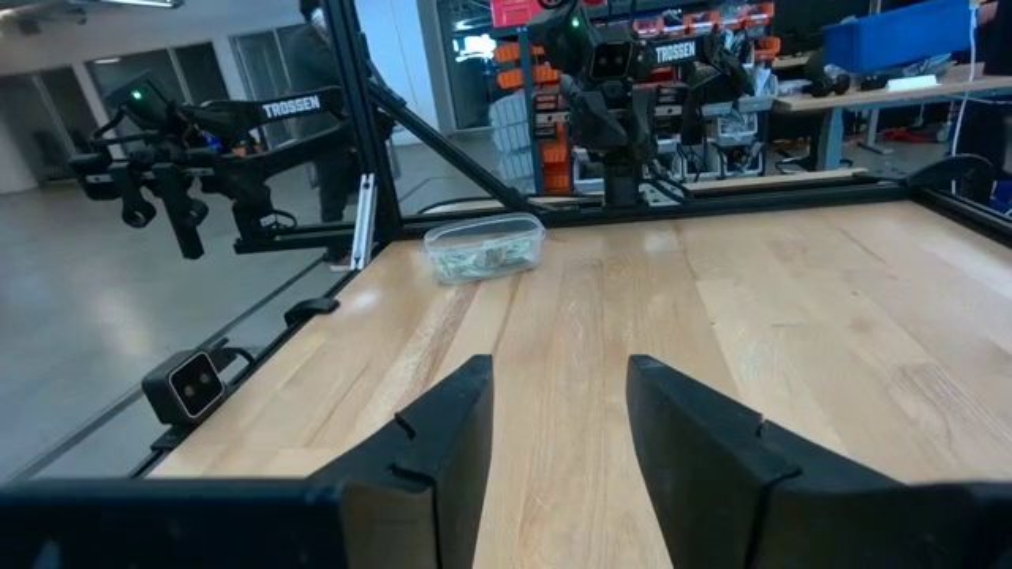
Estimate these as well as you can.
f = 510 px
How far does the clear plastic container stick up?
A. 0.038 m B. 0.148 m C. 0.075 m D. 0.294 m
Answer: A.
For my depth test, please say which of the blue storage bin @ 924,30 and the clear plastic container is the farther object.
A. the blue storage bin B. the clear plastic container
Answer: A.
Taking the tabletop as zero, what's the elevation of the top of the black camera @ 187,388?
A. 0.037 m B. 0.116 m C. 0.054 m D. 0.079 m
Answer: C.
